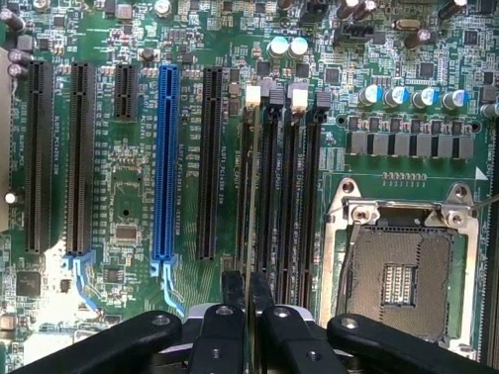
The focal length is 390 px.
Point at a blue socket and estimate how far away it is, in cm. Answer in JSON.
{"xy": [163, 165], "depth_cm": 18.2}
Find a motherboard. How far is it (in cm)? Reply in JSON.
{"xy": [134, 221], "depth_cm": 18.8}
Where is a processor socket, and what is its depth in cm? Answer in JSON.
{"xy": [400, 276], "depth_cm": 18.9}
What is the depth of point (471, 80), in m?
0.187
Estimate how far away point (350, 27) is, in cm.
18.0
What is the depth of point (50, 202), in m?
0.187
